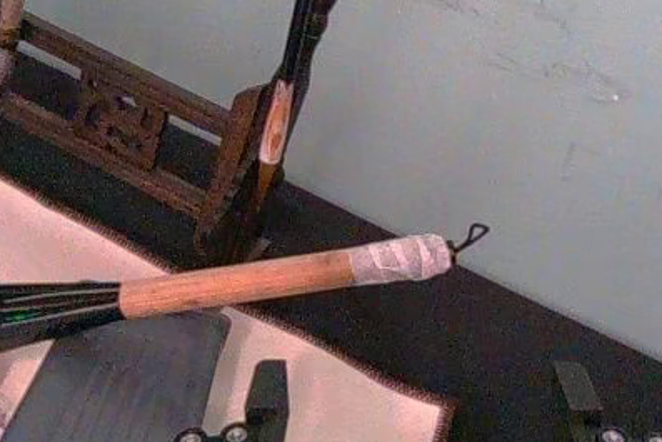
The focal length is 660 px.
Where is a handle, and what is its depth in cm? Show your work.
Pixel: (414, 257)
Opposite edges: (121, 297), (450, 253)
Size in the image = sqrt((450 - 121)^2 + (297 - 253)^2) = 332 px
True size: about 11.5 cm
Depth = focal length * true size / size in the image = 660 * 11.5 / 332 = 22.9 cm
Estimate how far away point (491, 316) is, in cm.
43.0
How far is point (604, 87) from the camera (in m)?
0.41
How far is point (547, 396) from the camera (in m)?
0.38
